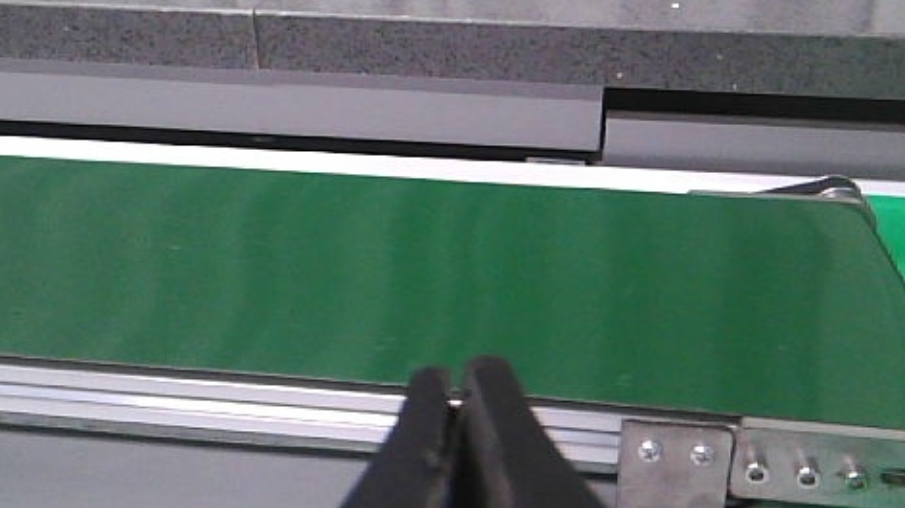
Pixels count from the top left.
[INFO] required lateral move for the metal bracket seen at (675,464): right
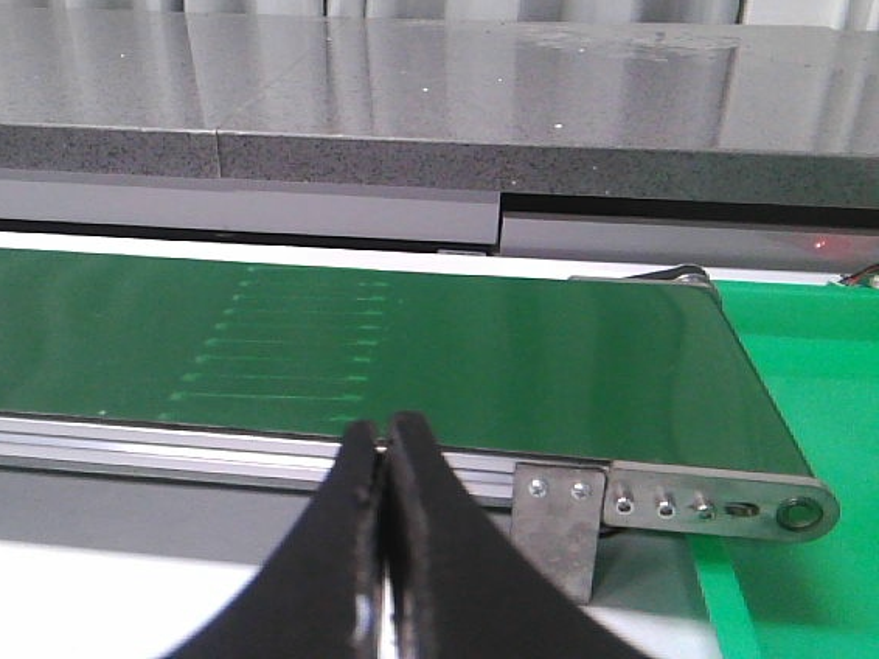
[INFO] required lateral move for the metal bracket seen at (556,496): right
